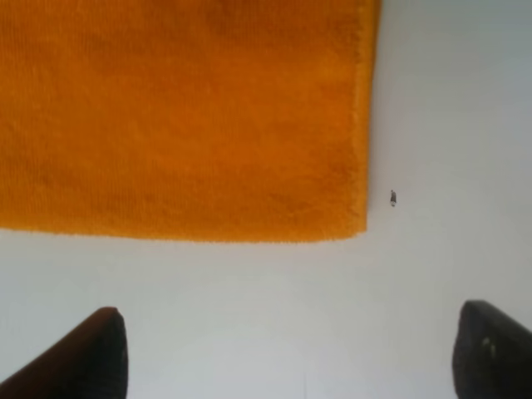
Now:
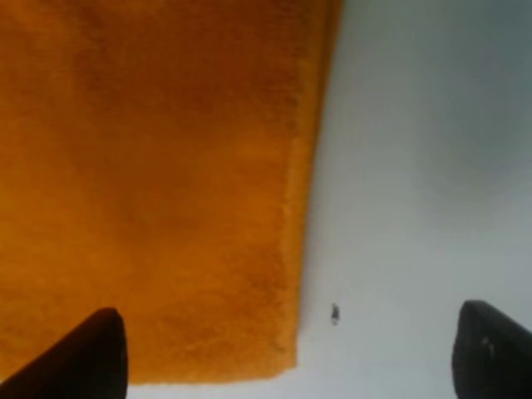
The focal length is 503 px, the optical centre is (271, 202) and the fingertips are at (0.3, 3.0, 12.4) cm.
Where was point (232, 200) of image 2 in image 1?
[316, 110]
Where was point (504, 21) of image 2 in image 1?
out of view
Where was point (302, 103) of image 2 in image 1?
[362, 38]
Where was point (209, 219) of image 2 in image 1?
[300, 124]
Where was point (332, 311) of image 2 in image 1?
[391, 196]
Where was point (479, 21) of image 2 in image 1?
out of view
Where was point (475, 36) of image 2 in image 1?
out of view
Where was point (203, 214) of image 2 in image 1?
[296, 121]
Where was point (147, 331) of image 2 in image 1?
[261, 204]
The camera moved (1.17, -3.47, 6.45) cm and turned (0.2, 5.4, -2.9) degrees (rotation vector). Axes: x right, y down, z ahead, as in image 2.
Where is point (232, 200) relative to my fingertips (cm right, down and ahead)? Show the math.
In image 1: (316, 110)
Lens distortion: small
Without the rotation = (316, 110) rotated by (-0.2, -5.4, 2.9) degrees = (273, 113)
Parallax in y = 113 − 200 = -87 px
Pixels from centre = 113 − 202 = -89 px
Depth = (focal length × move down − pixels from centre × move ahead) ÷ parallax = (503 × (-3.47) − (-89) × 6.45) ÷ (-87) = (-1745.41 − (-574.05)) ÷ (-87) = -1171.36 ÷ (-87) = 13.5 cm
Right of the camera = (x − centre x) × depth ÷ focal length = (232 − 271) × 13.5 ÷ 503 = -1.0 cm
Down from the camera = (y − centre y) × depth ÷ focal length = (200 − 202) × 13.5 ÷ 503 = -0.1 cm
From the fingertips = (right, down, depth) − fingertips = (-1.0, -0.1, 13.5) − (0.3, 3.0, 12.4) = (-1.3, -3.1, 1.1) cm
Between the fingers? no
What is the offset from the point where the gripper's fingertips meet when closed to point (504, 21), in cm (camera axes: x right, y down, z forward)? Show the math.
In image 1: out of view, so can't triangulate
Depth ≈ 13.1 cm
Right of the camera = (x − centre x) × depth ÷ focal length = (504 − 271) × 13.1 ÷ 503 = 6.1 cm
Down from the camera = (y − centre y) × depth ÷ focal length = (21 − 202) × 13.1 ÷ 503 = -4.7 cm
From the fingertips = (right, down, depth) − fingertips = (6.1, -4.7, 13.1) − (0.3, 3.0, 12.4) = (5.8, -7.7, 0.7) cm
Between the fingers? no
